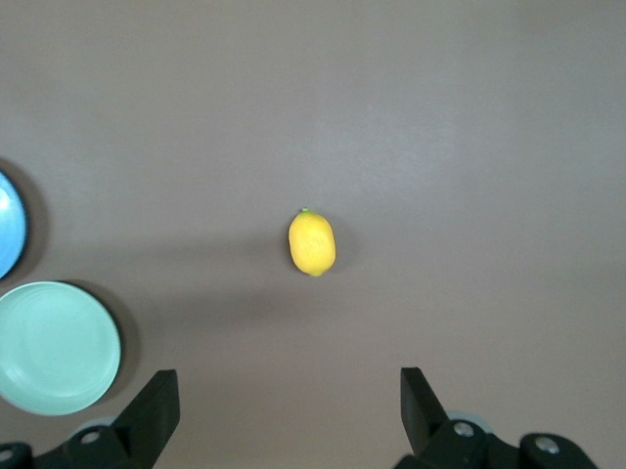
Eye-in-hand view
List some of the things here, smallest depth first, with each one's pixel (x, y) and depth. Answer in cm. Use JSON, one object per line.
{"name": "yellow lemon", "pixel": [312, 245], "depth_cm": 48.9}
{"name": "blue plate", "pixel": [13, 215], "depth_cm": 53.2}
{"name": "mint green plate", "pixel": [60, 347], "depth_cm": 56.0}

